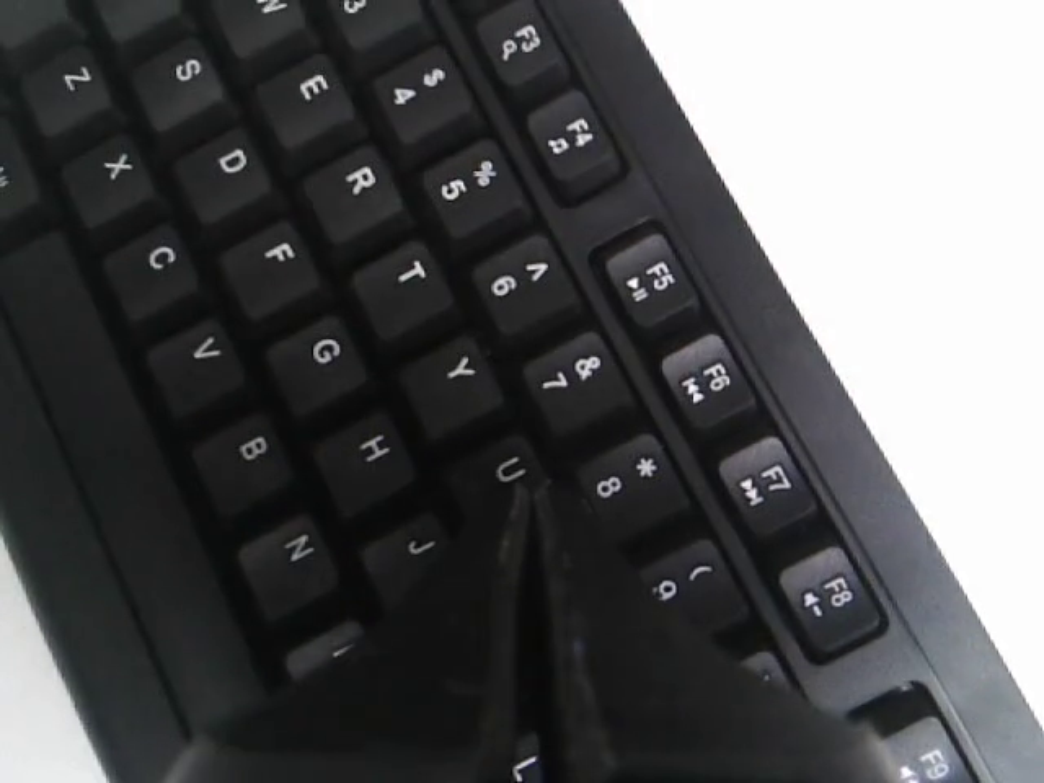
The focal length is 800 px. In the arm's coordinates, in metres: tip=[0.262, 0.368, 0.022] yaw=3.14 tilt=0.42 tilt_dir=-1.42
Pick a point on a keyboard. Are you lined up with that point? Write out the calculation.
Keyboard: at (356, 268)
Going straight down, the gripper lands at: (533, 569)
Gap right in the image ≈ -0.032 m
Gap up in the image ≈ 0.050 m
Image right, in the arm's axes = (cos(yaw), sin(yaw)) = (cos(3.14), sin(3.14)) = (-1.000, 0.002)
Image up, in the arm's axes = (-sin(yaw), cos(yaw)) = (-0.002, -1.000)
Move = gap right × image right + gap up × image up = -0.032 × (-1.000, 0.002) + 0.050 × (-0.002, -1.000) = (0.032, -0.050) m
Target = tip + move = (0.262, 0.368) + (0.032, -0.050) = (0.294, 0.318) m
Distance to move = √(0.032² + (-0.050)²) = 0.059 m
Lined up (within 0.02 m)? 0.059 ≥ 0.02, so no
